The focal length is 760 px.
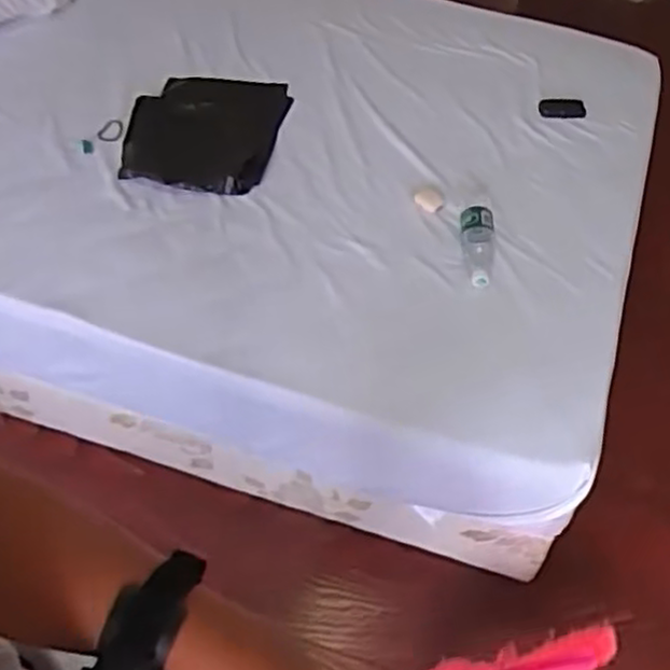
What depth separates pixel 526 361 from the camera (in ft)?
4.311

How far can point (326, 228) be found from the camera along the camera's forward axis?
151.1 centimetres

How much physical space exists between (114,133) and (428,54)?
0.775 meters

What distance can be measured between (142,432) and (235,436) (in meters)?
0.246

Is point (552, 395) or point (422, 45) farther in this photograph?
point (422, 45)

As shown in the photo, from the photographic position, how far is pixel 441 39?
1.912m

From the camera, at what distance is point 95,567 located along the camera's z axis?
18.65 inches

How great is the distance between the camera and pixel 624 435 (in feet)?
5.225

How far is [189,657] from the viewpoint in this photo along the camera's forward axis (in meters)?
0.454

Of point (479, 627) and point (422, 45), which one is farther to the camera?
point (422, 45)

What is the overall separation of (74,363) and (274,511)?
0.483 m

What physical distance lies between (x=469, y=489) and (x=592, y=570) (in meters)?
0.397

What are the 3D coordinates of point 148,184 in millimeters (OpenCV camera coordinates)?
(-368, -310, 1621)

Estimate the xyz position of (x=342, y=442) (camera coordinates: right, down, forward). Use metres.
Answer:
(0.020, 0.178, 1.348)

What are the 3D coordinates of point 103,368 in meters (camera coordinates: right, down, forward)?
(-0.399, 0.053, 1.486)

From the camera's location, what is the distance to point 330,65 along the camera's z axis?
6.417 feet

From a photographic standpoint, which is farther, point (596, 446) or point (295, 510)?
point (295, 510)

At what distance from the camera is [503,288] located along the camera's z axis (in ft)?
4.650

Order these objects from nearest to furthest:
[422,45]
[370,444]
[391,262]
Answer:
[370,444] < [391,262] < [422,45]

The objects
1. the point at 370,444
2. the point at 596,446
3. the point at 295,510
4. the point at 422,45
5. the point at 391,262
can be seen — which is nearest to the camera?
the point at 596,446

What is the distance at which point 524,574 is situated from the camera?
148.5 centimetres

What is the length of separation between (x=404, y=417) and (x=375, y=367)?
4.30 inches

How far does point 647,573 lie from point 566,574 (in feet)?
0.524
